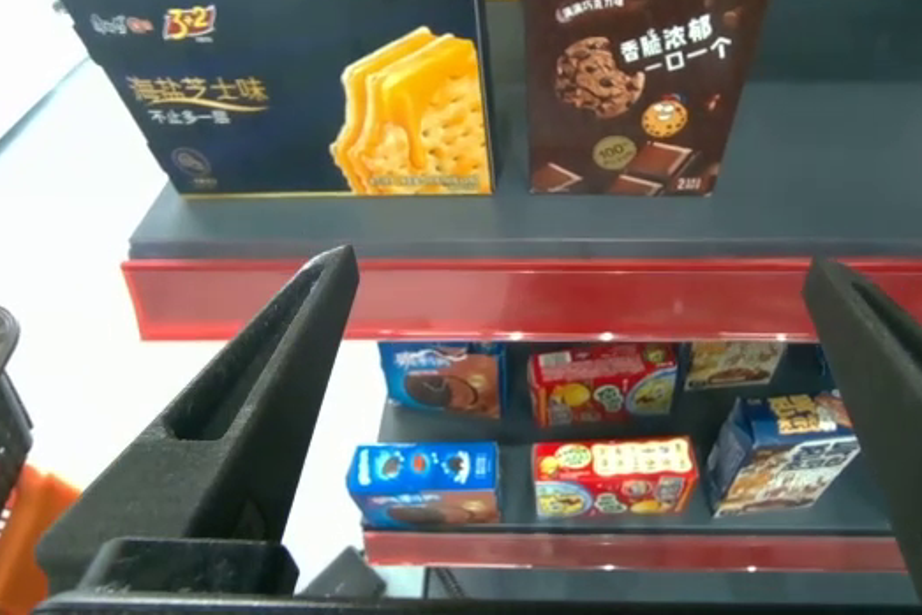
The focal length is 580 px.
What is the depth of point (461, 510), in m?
0.559
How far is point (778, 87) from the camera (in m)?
0.349
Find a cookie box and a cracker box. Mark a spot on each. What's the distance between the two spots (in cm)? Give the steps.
Cookie box: at (632, 78), depth ≈ 25.0 cm
Cracker box: at (305, 87), depth ≈ 25.7 cm
Offset across the image ≈ 14.6 cm
Depth offset = 25.7 - 25.0 = 0.7 cm
Straight-line distance = √(offset across the image² + depth offset²) = √(14.6² + 0.7²) = 14.6 cm
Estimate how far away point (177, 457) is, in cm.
7.5
